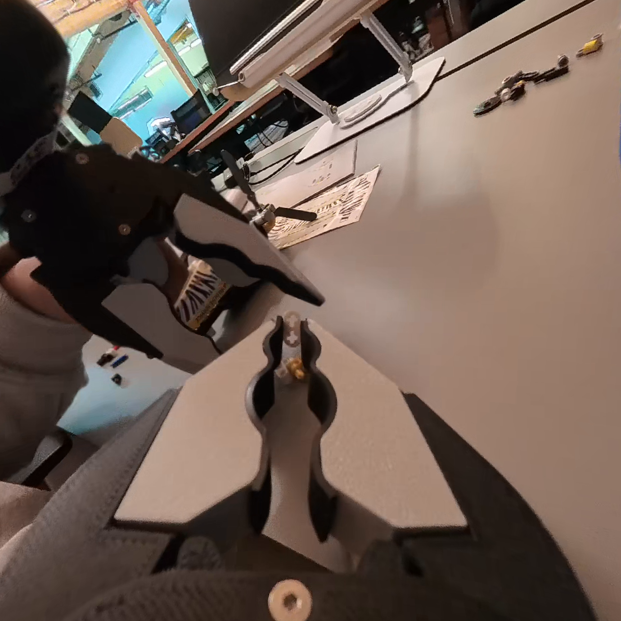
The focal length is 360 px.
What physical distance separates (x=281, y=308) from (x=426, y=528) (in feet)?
0.82

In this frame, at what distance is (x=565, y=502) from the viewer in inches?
4.36

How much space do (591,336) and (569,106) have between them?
22.5cm

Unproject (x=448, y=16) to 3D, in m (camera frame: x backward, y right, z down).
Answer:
(-3.267, 1.075, -2.279)

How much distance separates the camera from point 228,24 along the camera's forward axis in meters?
0.55

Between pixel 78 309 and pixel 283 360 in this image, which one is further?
pixel 283 360

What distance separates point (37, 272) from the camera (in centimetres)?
17.2

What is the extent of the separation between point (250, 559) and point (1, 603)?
0.403ft

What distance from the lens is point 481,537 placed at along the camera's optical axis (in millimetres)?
59

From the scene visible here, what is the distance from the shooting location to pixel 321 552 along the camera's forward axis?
0.439 feet

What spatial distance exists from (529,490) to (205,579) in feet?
0.38

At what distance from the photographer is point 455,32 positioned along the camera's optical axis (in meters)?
3.38

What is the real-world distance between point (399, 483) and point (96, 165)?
0.686ft

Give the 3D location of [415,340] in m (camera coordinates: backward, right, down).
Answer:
(-0.196, 0.055, 0.018)

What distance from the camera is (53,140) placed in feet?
0.57

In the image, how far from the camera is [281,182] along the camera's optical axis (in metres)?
0.58

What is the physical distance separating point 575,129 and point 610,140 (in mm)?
34

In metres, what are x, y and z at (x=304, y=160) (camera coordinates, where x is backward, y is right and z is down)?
(-0.622, -0.013, -0.234)

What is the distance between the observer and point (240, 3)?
20.71 inches
